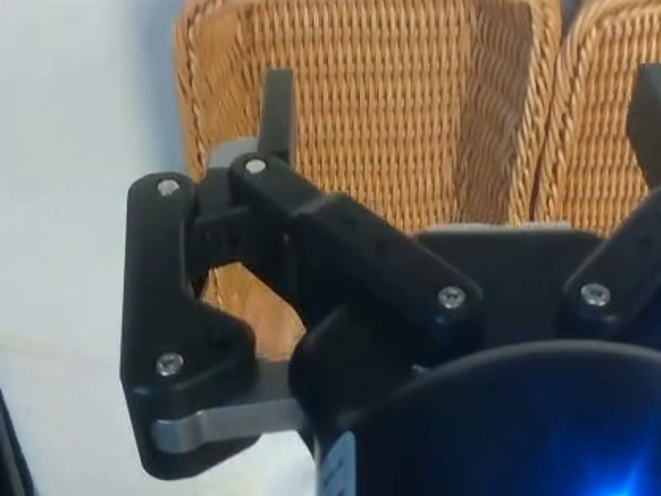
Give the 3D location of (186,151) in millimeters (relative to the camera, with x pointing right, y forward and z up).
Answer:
(-79, 525, 53)

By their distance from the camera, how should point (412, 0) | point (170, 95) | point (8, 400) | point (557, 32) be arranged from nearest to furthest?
point (557, 32) < point (412, 0) < point (170, 95) < point (8, 400)

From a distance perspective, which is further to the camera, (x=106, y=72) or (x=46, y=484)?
(x=46, y=484)

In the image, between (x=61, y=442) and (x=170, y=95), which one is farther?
(x=61, y=442)

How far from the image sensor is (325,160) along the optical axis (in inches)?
23.90

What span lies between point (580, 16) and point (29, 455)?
58.7 centimetres

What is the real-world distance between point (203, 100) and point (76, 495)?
496 millimetres

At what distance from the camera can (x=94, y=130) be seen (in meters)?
0.588

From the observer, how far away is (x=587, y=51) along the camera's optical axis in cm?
49.2

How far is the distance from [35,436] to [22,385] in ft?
0.224

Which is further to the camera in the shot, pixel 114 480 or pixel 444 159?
pixel 114 480

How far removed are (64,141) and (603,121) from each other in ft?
1.088

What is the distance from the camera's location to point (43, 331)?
0.715m

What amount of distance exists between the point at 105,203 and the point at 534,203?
274mm

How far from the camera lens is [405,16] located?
1.763 feet

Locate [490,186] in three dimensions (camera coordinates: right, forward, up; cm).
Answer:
(9.8, 58.7, 3.8)

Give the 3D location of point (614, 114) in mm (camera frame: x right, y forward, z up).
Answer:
(174, 589, 82)

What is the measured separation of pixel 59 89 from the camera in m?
0.565

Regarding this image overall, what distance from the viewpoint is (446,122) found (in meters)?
0.591

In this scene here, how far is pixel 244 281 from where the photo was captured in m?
0.652

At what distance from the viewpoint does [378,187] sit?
24.63 inches

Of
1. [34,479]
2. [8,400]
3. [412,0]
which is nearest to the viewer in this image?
[412,0]
